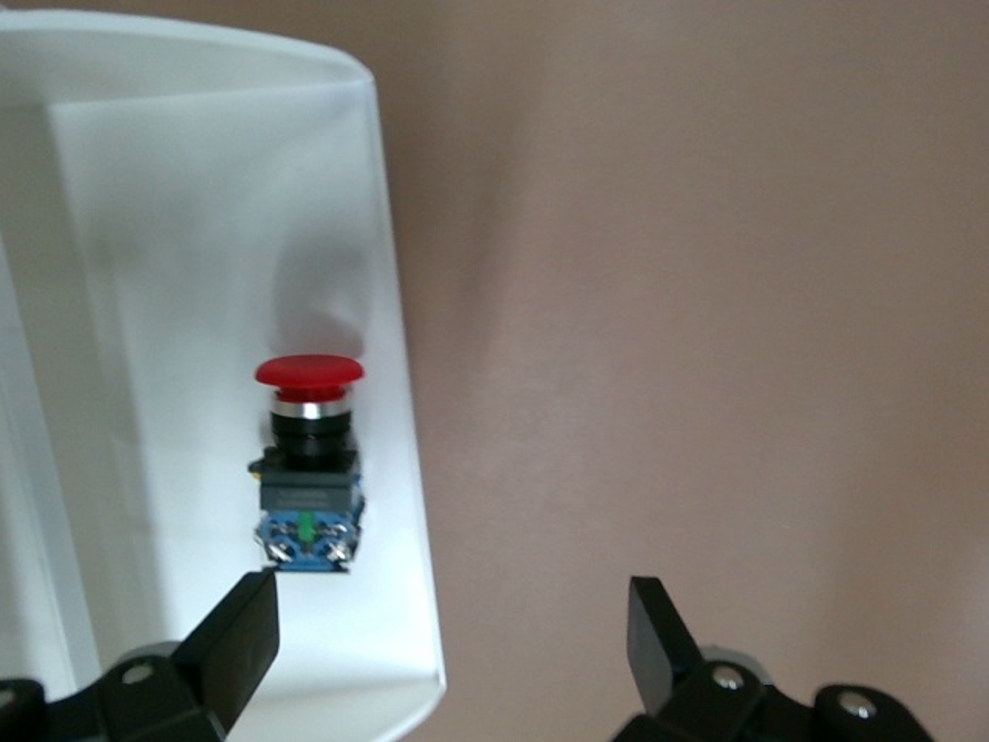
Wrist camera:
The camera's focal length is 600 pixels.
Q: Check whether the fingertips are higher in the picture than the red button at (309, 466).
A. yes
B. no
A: B
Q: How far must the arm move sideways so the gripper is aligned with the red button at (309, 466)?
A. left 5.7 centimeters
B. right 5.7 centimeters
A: A
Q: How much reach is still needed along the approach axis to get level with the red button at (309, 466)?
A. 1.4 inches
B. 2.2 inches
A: B
